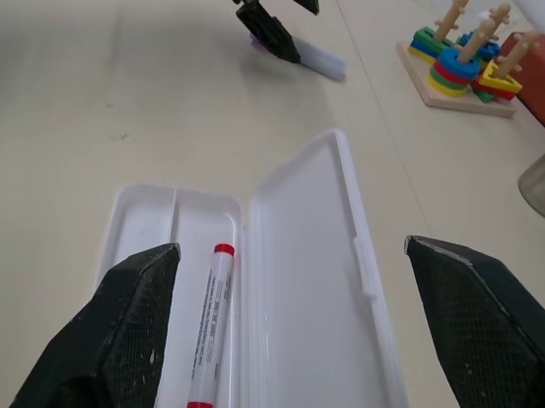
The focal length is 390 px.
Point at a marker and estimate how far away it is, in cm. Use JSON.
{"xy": [208, 353], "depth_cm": 21.3}
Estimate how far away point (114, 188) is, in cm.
27.1
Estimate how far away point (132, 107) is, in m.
0.325
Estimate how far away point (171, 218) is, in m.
0.265
